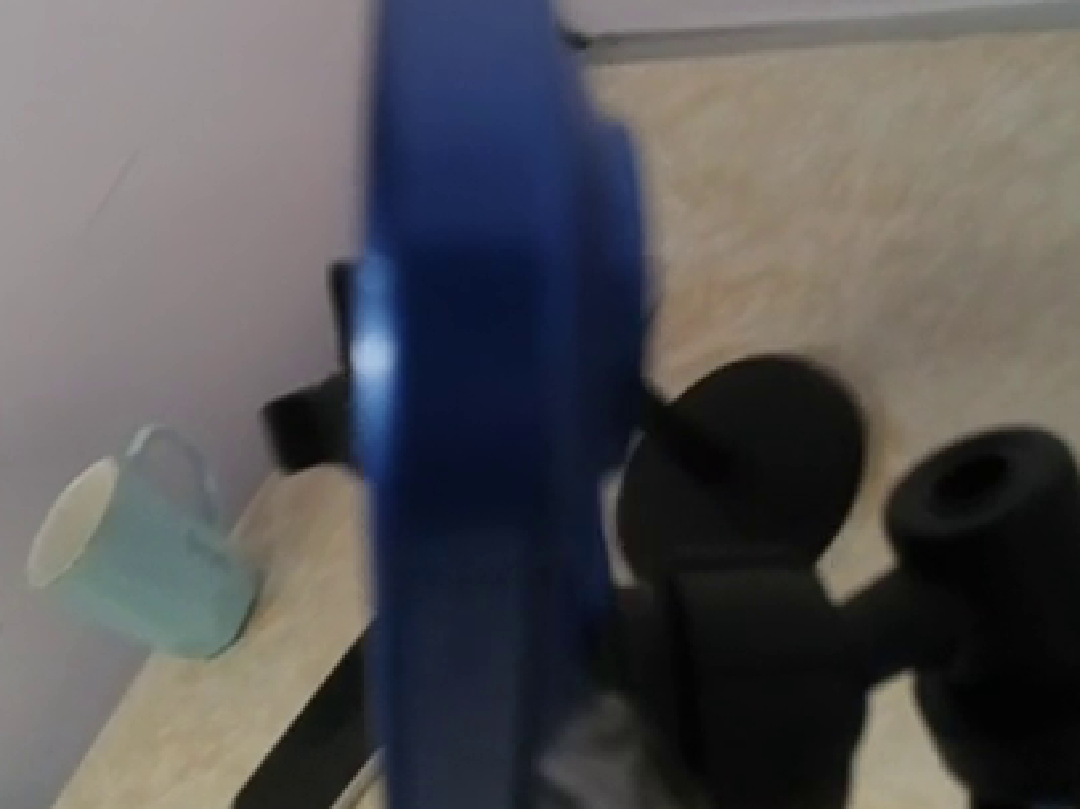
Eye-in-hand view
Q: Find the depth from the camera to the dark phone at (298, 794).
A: Around 0.598 meters.
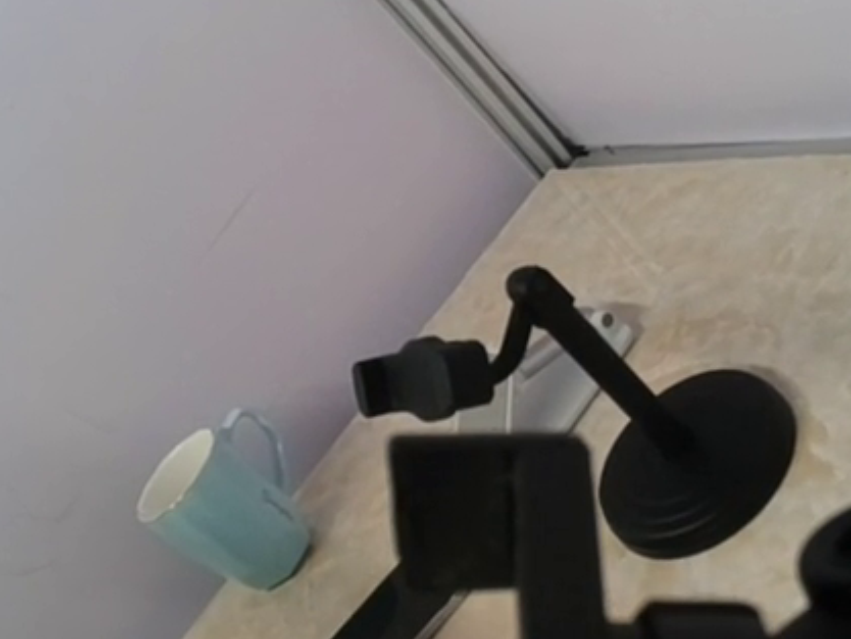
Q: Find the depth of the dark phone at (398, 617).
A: Around 0.620 meters.
